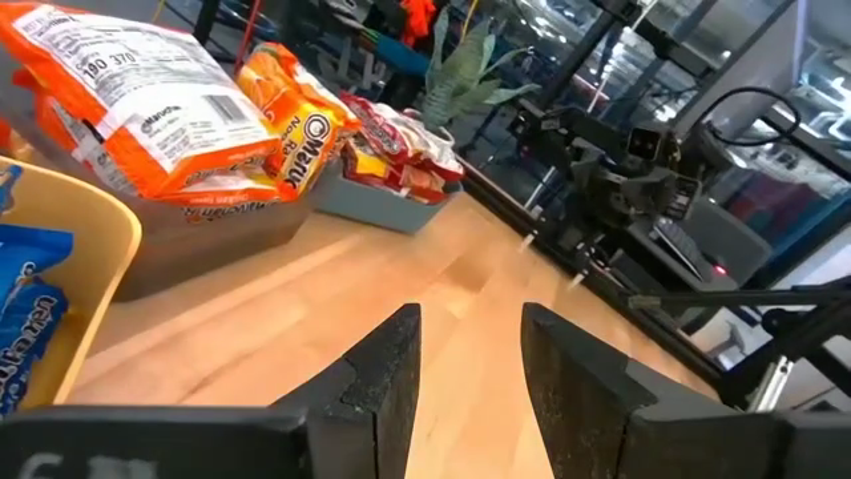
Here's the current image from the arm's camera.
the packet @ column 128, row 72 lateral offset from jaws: Left 6.7 inches
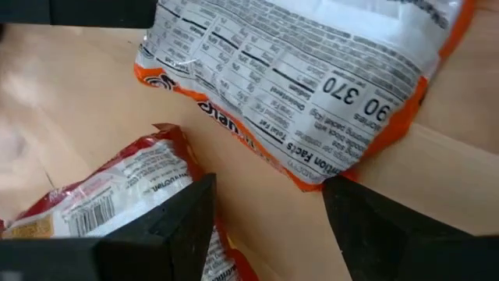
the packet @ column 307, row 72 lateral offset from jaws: Right 0.4 inches
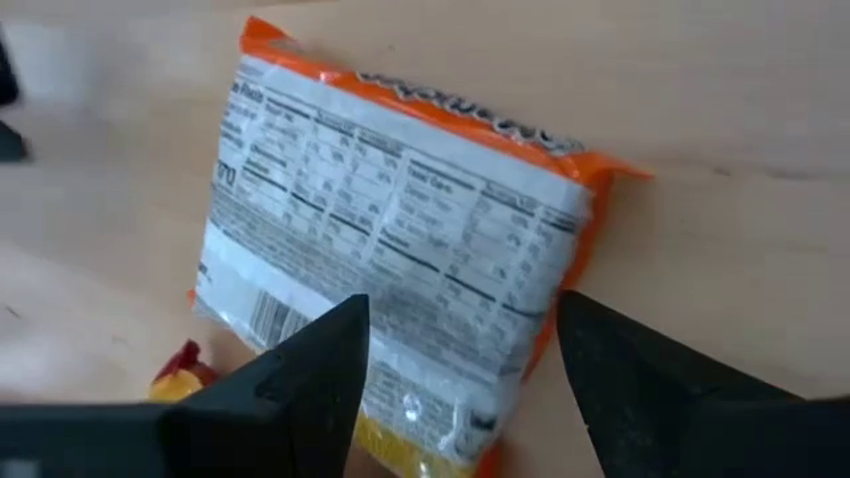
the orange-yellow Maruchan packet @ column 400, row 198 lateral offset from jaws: Left 0.6 inches
